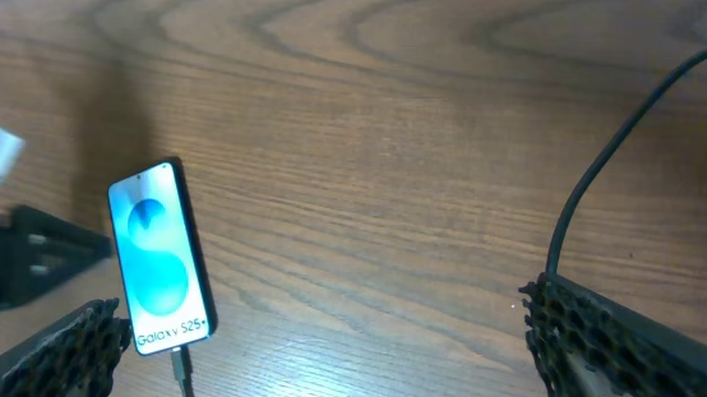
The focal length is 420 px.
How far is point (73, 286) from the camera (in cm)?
38.6
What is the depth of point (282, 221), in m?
0.34
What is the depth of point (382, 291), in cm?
31.3
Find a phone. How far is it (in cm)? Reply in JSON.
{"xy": [171, 305], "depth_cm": 34.7}
